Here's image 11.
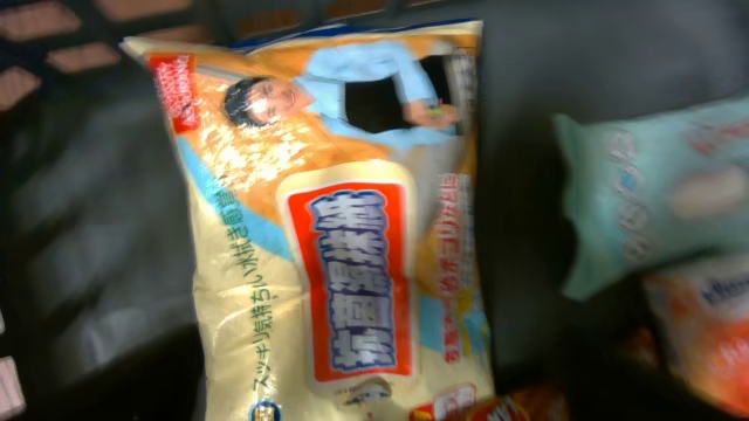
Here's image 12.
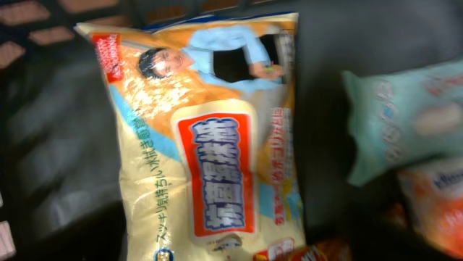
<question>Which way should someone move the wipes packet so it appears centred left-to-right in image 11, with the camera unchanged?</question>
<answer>left</answer>
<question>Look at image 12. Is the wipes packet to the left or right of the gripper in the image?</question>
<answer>right</answer>
